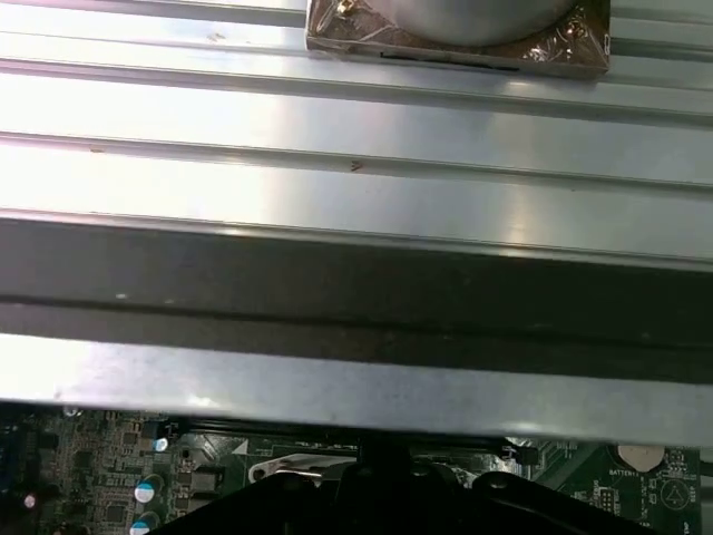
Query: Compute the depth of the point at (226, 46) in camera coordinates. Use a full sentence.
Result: Measured from the camera, the point at (226, 46) is 235 millimeters away.
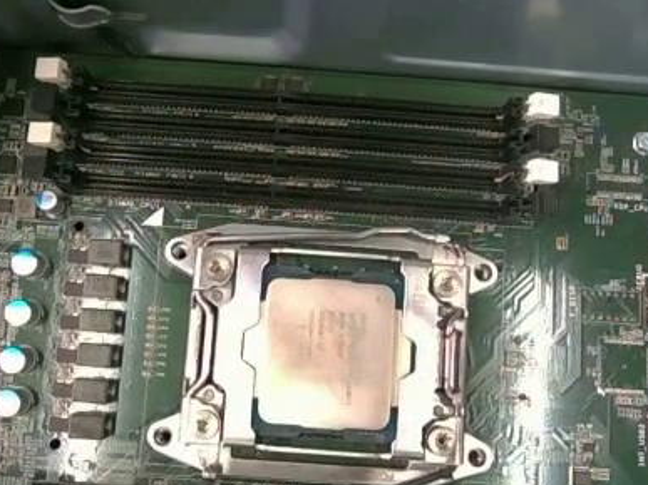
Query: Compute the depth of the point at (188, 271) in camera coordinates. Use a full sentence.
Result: Measured from the camera, the point at (188, 271) is 202 millimeters away.
